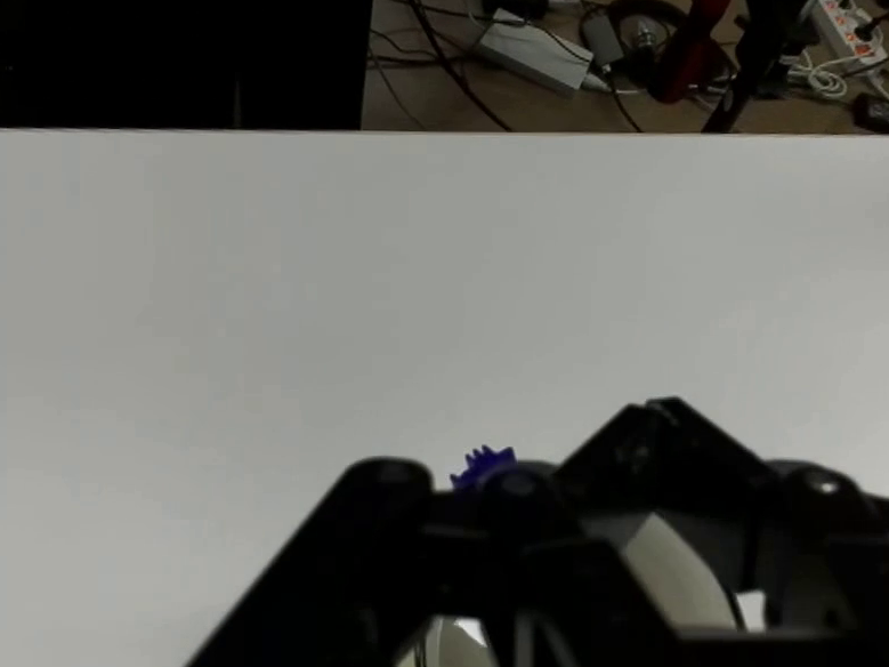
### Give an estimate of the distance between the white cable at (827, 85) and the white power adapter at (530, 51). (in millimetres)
612 millimeters

